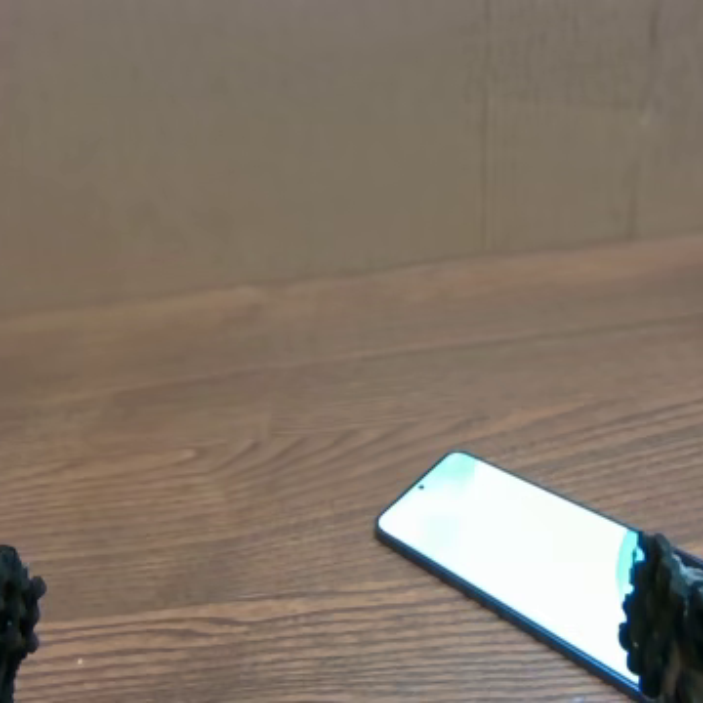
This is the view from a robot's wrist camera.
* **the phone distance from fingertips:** 23 centimeters.
